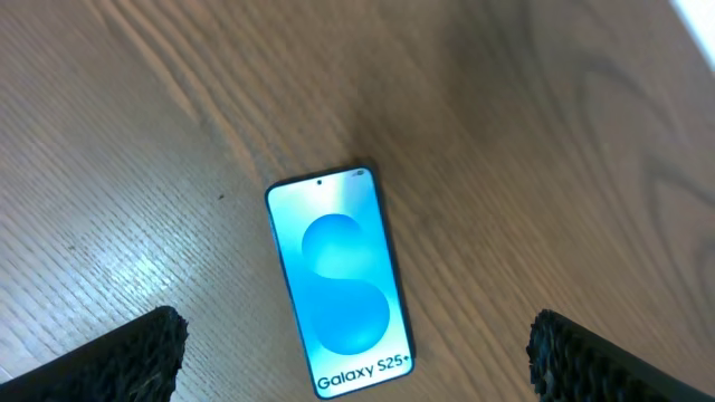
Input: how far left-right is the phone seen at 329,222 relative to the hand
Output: 2 cm left
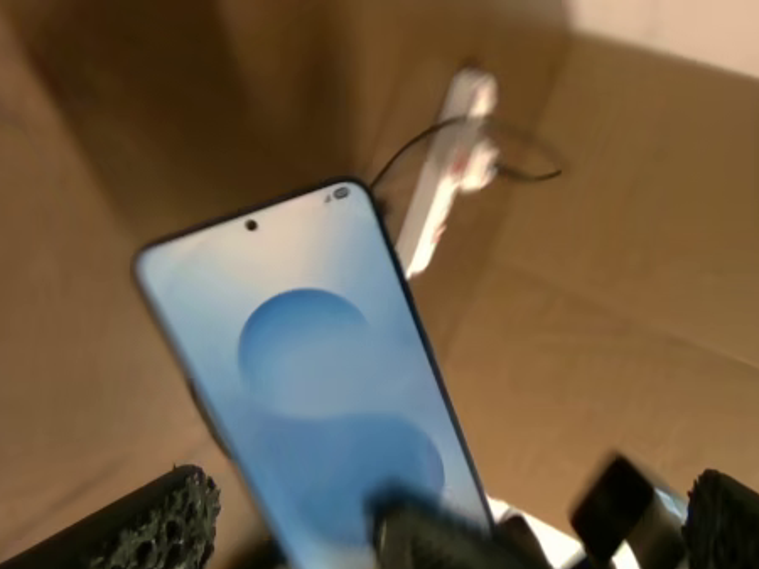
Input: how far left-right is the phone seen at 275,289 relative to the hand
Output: 6 cm left
